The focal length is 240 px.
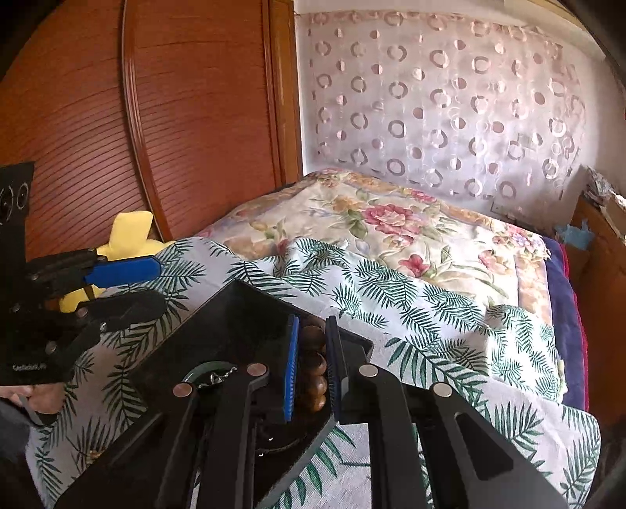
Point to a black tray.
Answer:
[235,313]

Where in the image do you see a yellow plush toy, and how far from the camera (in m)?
(125, 235), 0.476 m

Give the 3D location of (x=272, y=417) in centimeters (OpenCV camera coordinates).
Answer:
(-1.3, 5.0, 6.7)

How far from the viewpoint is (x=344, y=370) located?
3.19 inches

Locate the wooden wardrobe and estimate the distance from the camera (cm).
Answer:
[157, 118], 60.5 cm

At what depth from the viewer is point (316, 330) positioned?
0.400 ft

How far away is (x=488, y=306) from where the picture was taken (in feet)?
1.809

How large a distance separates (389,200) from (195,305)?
104.5 centimetres

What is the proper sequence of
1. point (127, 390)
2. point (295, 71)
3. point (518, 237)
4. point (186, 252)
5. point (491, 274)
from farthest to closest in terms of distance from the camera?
point (295, 71) → point (518, 237) → point (491, 274) → point (186, 252) → point (127, 390)

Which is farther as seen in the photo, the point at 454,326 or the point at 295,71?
the point at 295,71

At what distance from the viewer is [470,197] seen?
1.520 metres

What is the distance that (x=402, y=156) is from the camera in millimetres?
1675

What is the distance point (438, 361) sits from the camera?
182mm

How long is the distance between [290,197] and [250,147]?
13.06 inches

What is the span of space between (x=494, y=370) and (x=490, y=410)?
347 millimetres

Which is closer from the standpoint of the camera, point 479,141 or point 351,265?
point 351,265

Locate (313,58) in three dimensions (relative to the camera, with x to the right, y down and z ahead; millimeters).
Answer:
(13, -1760, 1513)

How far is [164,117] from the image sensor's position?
2.066 feet

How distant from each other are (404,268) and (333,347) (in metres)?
0.662

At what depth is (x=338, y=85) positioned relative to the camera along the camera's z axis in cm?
158.1

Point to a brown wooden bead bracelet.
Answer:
[313, 368]
